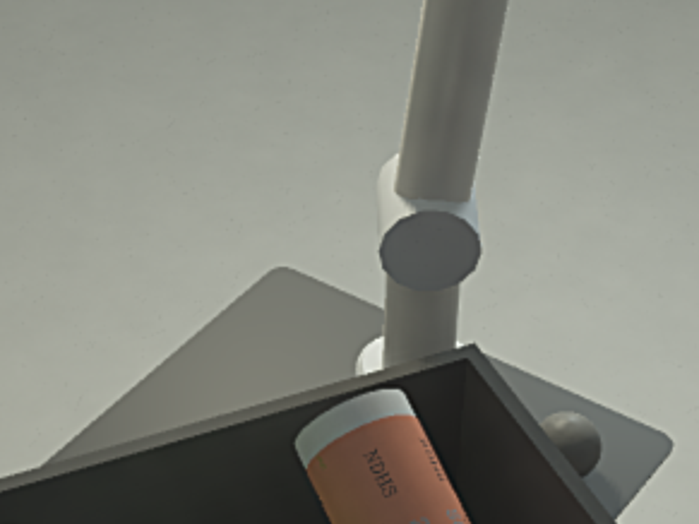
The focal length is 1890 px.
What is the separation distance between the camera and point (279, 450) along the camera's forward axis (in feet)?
3.476

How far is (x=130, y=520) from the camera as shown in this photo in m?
1.041

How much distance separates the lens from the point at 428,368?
107.3cm

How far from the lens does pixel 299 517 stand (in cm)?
110.0

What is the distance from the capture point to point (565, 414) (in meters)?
1.162

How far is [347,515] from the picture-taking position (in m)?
0.939

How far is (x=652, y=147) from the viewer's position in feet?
9.199

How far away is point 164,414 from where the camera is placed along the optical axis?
1213 mm
